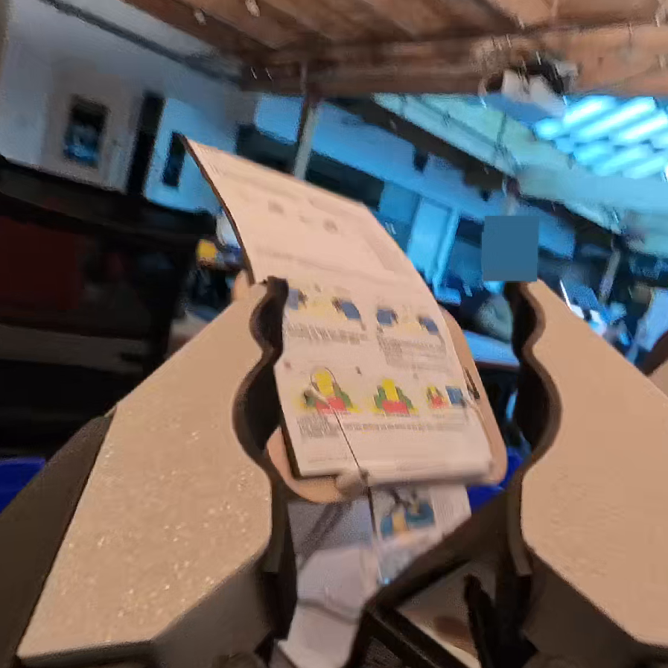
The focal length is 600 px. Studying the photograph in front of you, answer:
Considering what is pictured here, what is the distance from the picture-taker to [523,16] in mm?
4692

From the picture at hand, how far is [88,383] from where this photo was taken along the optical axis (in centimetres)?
150.2

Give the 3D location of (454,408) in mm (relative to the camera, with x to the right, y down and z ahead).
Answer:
(143, 86, 669)

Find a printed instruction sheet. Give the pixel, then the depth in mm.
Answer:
(365, 366), 607 mm

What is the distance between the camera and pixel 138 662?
63 millimetres

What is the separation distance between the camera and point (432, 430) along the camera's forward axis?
2.035ft

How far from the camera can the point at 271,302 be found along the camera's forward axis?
0.411ft

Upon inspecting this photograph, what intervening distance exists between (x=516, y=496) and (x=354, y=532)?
753 mm

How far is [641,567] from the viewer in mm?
65

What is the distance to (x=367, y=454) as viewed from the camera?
0.545 metres

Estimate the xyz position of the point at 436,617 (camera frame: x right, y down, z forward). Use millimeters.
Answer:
(27, 71, 145)

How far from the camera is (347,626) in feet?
1.925
